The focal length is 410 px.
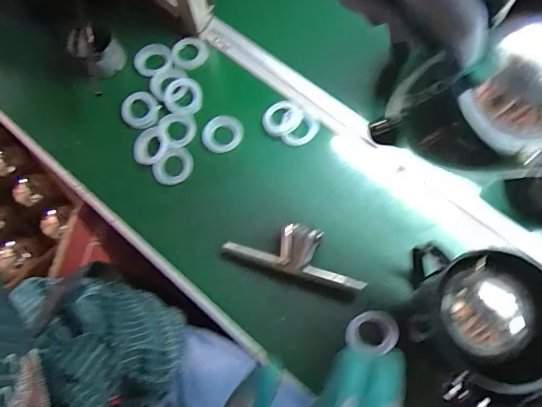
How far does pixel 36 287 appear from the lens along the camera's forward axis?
0.52m

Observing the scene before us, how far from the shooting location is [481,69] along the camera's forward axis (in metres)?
0.25

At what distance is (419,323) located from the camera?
0.49 meters

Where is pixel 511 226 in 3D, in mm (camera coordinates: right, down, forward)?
(344, 33, 582)

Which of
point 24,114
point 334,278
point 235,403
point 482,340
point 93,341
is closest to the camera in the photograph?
point 235,403

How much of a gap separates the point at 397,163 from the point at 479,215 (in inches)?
5.46

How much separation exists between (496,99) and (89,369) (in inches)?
18.56

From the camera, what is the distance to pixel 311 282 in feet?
1.86

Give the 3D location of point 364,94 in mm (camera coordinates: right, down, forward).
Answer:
(174, -204, 761)

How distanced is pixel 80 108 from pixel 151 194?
19.8 centimetres

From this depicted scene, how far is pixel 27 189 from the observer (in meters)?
0.91

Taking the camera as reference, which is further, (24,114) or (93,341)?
(24,114)

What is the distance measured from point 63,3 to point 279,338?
673 mm

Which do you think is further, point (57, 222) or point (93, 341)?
point (57, 222)

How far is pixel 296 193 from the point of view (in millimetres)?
652

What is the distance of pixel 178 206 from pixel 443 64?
0.48 m

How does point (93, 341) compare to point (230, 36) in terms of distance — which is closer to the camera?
point (93, 341)

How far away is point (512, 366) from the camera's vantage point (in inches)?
16.27

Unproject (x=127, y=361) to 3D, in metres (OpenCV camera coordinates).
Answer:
(-0.173, 0.190, 0.492)

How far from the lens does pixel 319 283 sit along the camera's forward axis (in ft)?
1.85

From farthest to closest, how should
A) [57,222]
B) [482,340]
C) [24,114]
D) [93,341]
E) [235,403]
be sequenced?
[57,222], [24,114], [93,341], [482,340], [235,403]

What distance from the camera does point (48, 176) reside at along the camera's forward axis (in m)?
0.92

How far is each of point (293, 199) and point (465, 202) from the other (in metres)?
0.26
